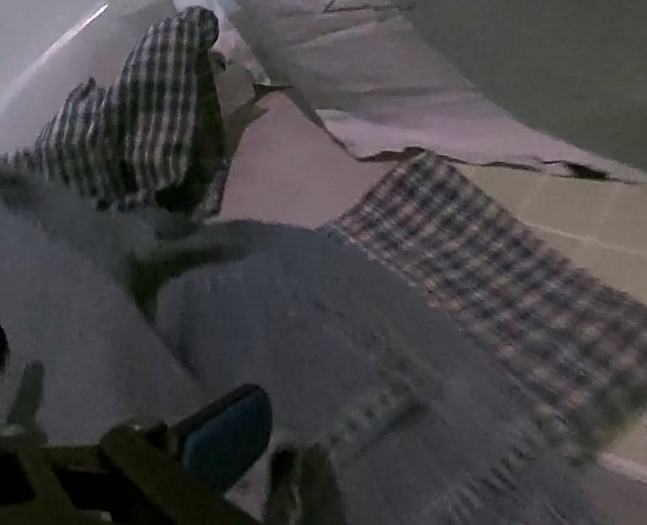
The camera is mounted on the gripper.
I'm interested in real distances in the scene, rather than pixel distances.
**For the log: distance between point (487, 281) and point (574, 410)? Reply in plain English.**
Around 0.067 m, point to point.

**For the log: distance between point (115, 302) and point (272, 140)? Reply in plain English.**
Around 0.214 m, point to point.

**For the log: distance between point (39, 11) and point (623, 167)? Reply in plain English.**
Around 0.402 m, point to point.

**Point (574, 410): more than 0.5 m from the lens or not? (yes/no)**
No

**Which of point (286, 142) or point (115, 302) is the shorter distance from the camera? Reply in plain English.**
Point (115, 302) is nearer the lens.

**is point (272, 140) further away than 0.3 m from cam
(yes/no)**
Yes

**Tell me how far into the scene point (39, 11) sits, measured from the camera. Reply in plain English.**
Approximately 0.394 m.

